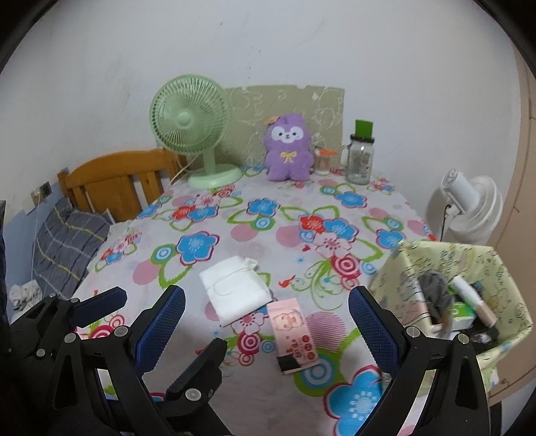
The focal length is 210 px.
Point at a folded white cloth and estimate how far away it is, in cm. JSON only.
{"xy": [235, 289], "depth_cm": 24.5}
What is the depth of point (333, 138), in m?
0.615
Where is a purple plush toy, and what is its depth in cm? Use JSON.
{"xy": [289, 151], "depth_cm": 53.9}
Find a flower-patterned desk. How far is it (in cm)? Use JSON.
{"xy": [235, 235], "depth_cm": 37.8}
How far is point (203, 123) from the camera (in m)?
0.427
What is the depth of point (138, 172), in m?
0.712
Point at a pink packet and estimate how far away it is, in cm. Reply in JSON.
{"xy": [294, 335], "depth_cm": 20.8}
